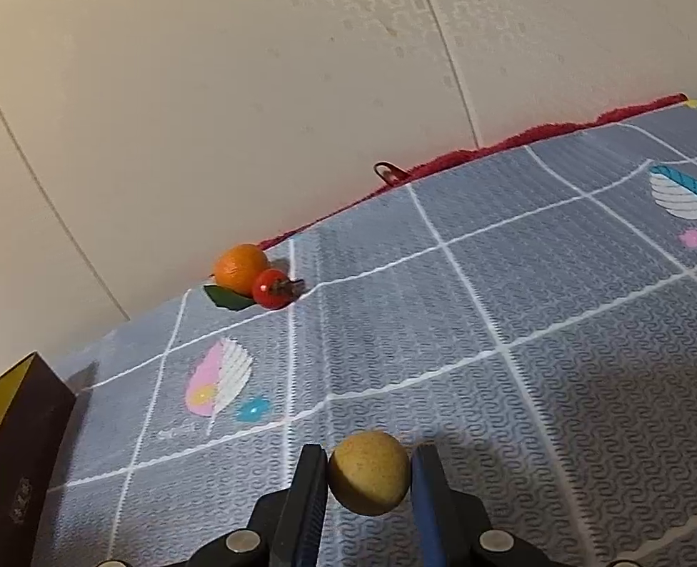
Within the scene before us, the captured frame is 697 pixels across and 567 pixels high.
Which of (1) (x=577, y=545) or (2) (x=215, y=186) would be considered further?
(2) (x=215, y=186)

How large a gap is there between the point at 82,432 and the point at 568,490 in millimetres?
314

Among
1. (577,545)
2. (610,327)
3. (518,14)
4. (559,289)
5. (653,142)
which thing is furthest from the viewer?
(518,14)

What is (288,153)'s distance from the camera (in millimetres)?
376

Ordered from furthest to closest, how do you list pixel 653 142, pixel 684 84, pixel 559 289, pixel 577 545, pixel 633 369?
pixel 684 84 > pixel 653 142 > pixel 559 289 > pixel 633 369 > pixel 577 545

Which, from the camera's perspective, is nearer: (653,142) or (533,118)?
(653,142)

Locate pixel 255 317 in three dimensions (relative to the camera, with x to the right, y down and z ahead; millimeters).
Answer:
(-64, 22, 296)

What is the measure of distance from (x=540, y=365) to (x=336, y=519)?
0.103 metres

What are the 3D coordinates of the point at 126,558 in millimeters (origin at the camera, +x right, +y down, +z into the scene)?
(-111, 128, 162)

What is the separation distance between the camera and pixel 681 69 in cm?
34.1

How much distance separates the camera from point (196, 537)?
6.35 inches

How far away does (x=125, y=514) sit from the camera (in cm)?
18.7

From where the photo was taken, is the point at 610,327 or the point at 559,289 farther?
the point at 559,289

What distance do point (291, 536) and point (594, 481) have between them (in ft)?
0.336

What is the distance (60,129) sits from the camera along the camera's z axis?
13.17 inches

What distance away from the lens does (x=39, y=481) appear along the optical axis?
22.8cm

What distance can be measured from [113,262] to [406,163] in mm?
305

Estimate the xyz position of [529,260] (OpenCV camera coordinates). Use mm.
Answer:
(100, -15, 230)

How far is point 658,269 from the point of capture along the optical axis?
18.2 cm

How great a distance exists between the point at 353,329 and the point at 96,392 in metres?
0.230

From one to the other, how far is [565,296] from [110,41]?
400 millimetres

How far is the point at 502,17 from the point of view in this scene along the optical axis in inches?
12.80

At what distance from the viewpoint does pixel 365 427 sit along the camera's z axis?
0.585ft
